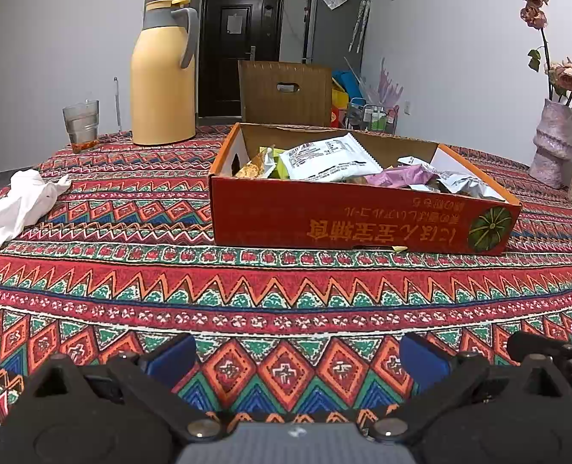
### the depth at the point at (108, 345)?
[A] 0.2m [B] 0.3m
[A] 0.2m

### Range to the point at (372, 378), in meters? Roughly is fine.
0.2m

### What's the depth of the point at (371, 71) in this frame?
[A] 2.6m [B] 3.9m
[A] 2.6m

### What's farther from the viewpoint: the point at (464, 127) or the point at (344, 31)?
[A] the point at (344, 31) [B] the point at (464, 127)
[A] the point at (344, 31)

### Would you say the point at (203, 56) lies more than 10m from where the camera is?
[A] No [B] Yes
[A] No

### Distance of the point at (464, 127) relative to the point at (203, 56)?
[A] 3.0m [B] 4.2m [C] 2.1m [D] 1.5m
[B] 4.2m

